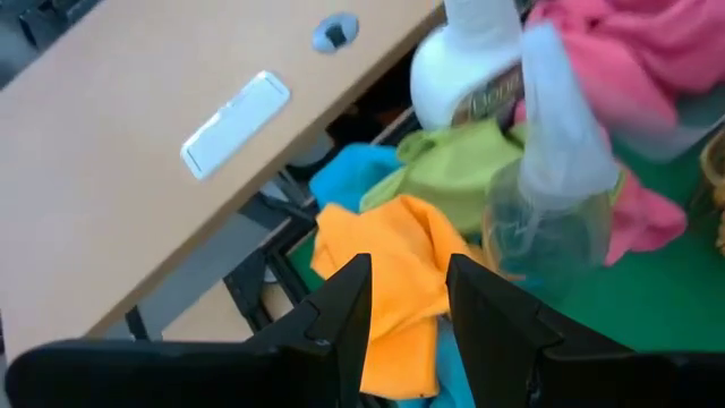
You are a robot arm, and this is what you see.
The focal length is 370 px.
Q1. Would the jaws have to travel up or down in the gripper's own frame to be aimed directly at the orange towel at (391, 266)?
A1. down

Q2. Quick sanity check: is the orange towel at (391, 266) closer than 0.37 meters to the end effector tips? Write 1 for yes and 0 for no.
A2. 1

